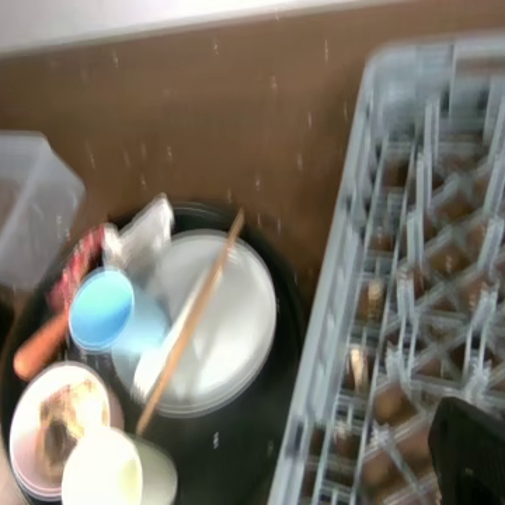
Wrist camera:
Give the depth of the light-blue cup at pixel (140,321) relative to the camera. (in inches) Approx. 16.8 inches.
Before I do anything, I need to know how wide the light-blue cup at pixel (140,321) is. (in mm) Approx. 96 millimeters.
